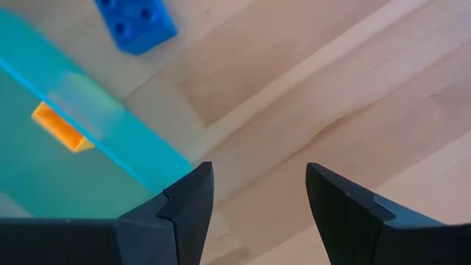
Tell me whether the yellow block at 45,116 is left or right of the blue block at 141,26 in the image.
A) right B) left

B

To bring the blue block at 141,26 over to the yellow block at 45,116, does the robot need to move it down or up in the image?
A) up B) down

B

